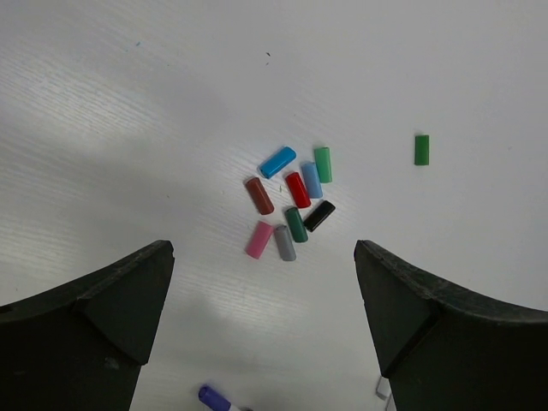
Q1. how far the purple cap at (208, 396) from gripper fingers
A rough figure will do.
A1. 0.20 m

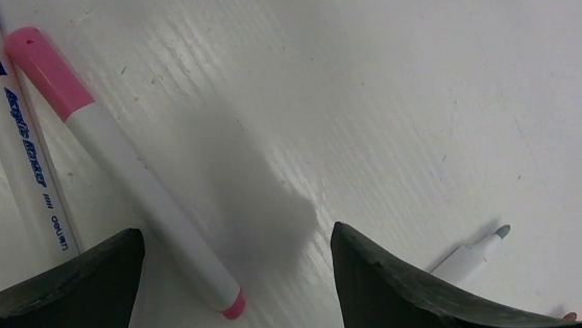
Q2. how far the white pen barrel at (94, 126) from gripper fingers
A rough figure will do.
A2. 0.06 m

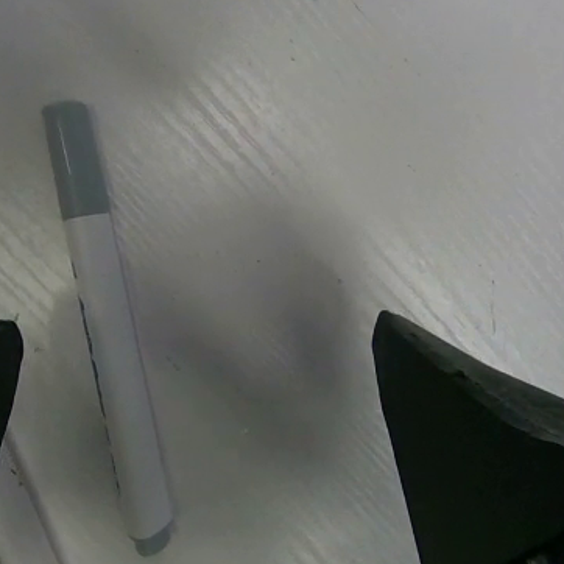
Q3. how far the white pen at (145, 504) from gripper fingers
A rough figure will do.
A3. 0.05 m

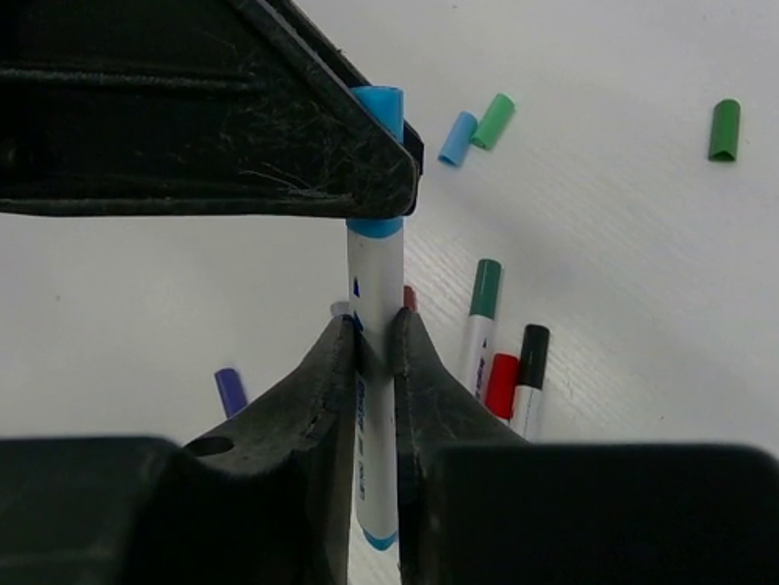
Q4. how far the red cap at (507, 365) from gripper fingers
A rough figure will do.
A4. 0.16 m

